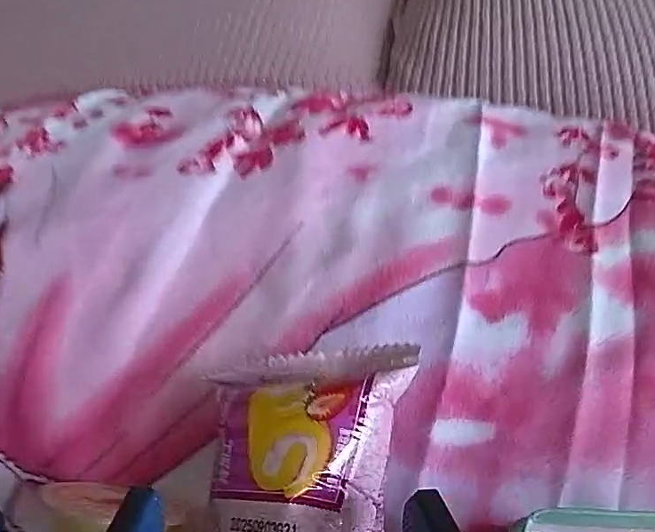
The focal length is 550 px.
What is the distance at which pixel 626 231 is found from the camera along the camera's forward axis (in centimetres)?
18.9

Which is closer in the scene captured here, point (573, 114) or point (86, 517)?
point (86, 517)

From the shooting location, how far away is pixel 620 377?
157 millimetres

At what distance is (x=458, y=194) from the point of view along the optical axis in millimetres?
210

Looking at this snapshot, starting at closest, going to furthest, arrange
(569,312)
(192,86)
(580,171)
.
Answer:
1. (569,312)
2. (580,171)
3. (192,86)

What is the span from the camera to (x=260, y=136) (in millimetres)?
247

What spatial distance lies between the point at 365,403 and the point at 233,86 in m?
0.23

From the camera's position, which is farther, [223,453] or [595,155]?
[595,155]

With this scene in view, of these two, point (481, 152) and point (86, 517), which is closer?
point (86, 517)

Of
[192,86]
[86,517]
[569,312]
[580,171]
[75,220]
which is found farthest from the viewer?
[192,86]

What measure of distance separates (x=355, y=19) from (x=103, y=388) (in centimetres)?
29.8

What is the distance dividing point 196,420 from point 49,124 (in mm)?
218

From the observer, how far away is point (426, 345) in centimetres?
17.6

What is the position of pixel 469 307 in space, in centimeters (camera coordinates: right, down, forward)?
(4.8, 1.3, 18.1)

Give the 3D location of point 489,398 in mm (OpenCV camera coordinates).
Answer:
(51, 40, 163)

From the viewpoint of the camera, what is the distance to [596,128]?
23.1cm

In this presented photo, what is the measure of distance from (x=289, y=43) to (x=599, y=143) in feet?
0.66

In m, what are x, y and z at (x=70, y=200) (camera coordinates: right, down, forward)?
(-0.122, -0.035, 0.242)

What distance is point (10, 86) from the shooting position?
37.2 cm

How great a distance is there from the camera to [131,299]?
0.677 ft

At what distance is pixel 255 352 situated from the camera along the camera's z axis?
0.613ft

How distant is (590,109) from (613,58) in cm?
4.7

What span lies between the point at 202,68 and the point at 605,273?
0.851 ft
